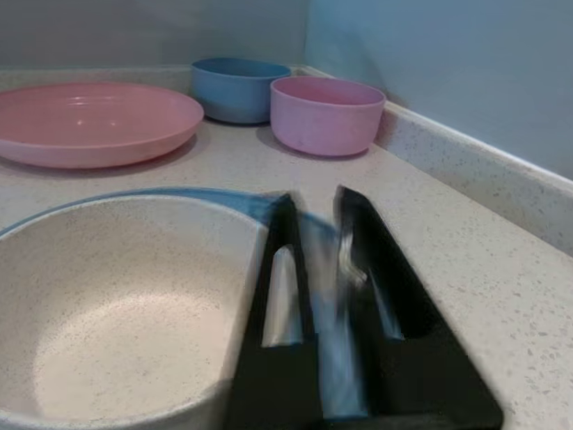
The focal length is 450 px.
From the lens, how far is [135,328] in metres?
0.199

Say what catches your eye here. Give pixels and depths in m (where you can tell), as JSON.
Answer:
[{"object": "pink plate", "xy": [80, 118], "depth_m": 0.460}, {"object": "small pink bowl", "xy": [324, 113], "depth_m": 0.394}, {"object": "cream-white bowl", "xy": [88, 304], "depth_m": 0.202}, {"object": "light-blue plate", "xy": [159, 194]}, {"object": "small blue bowl", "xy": [237, 88], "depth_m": 0.458}]

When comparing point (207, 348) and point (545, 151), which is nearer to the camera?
point (207, 348)

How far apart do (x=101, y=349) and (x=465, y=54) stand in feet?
1.090

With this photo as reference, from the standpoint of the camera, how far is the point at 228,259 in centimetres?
19.9

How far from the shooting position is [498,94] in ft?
1.105

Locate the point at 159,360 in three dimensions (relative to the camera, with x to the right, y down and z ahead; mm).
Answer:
(-53, 61, 186)

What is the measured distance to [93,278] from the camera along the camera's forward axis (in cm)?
20.1

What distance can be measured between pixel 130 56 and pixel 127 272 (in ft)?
1.333

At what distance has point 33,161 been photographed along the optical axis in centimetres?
33.9

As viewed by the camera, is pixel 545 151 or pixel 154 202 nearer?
pixel 154 202

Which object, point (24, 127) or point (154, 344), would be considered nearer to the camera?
point (154, 344)

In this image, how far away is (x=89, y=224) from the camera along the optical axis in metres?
0.192

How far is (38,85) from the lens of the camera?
0.486 m

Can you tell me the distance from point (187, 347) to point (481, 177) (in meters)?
0.257

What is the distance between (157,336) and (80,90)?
15.04 inches

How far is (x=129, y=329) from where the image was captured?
198mm

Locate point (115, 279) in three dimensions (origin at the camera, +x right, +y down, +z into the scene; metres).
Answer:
(-0.078, 0.029, 0.206)
